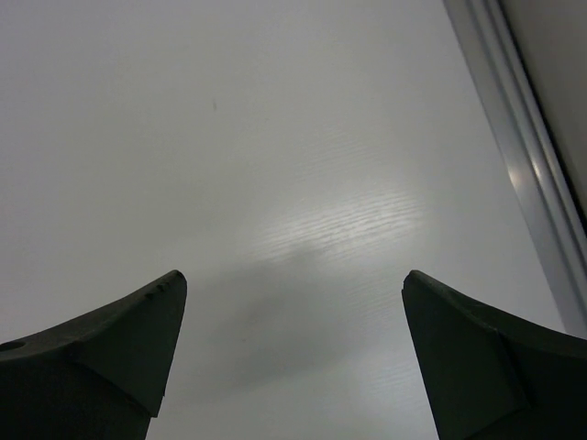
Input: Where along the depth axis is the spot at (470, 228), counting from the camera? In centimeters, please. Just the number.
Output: 36.5
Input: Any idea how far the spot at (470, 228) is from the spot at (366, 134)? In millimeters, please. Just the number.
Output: 143
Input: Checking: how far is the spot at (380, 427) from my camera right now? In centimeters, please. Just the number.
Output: 35.0
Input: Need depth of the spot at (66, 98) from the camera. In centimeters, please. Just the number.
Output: 38.1
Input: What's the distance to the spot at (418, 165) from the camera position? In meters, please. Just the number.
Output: 0.371
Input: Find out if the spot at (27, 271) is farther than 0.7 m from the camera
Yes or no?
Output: no
